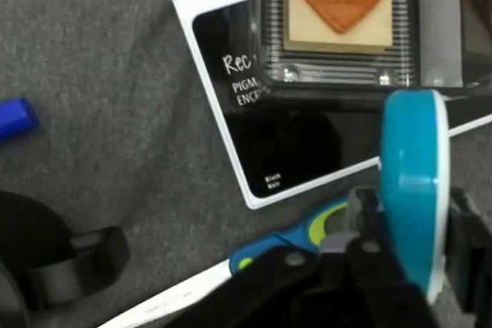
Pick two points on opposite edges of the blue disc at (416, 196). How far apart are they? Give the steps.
Real size ≈ 2.0 cm
Opposite edges: (380, 196), (448, 196)
Size in pixels = 448 − 380 = 68 px
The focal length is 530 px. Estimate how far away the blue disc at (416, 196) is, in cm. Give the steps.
Depth = focal length × real size ÷ size in pixels = 530 × 2.0 ÷ 68 = 15.6 cm
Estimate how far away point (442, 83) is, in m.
0.265
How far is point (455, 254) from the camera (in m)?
0.153
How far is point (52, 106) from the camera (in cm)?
28.0
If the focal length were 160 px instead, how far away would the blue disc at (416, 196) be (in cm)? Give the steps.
Depth = focal length × real size ÷ size in pixels = 160 × 2.0 ÷ 68 = 4.7 cm
